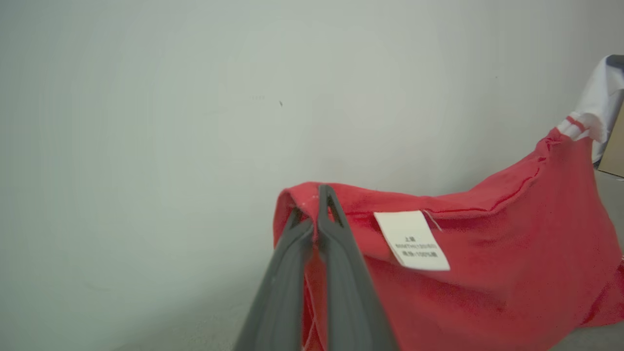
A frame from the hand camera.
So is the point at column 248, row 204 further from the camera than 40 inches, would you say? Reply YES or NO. NO
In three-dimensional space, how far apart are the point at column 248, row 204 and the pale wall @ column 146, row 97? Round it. Going straight from the point at column 248, row 204 to the pale wall @ column 146, row 97 covers 9 inches.
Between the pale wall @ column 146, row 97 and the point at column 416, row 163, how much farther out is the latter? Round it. The distance from the camera to the point at column 416, row 163 exceeds that to the pale wall @ column 146, row 97 by 9 inches.
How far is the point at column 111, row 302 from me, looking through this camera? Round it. The camera is separated from the point at column 111, row 302 by 15 inches.
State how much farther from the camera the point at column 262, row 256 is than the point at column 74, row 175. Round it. Seen from the camera, the point at column 262, row 256 lies further off than the point at column 74, row 175 by about 6 inches.
